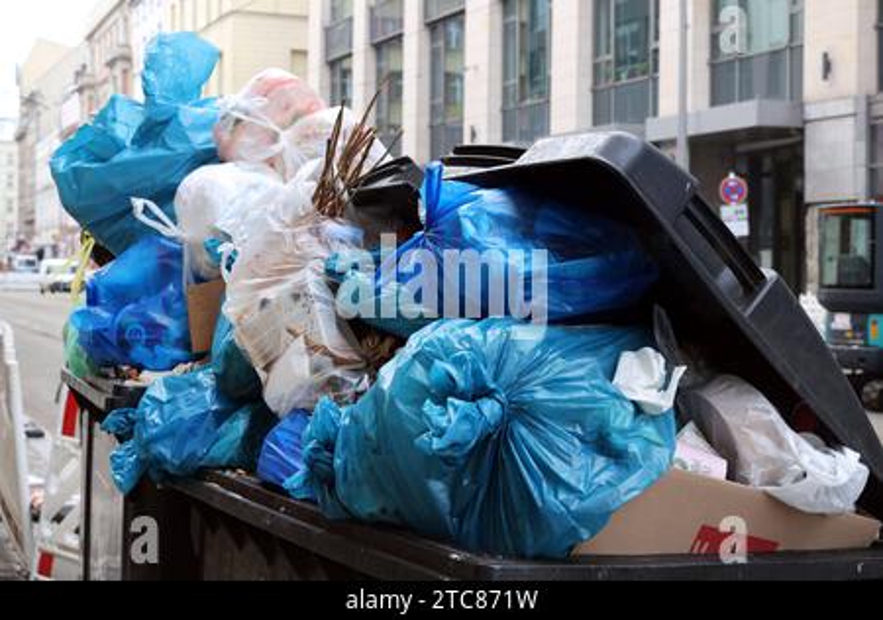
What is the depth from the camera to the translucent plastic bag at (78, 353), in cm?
426.2
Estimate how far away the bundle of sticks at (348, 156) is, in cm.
303.1
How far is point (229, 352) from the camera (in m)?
2.94
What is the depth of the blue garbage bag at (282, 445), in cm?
255.1
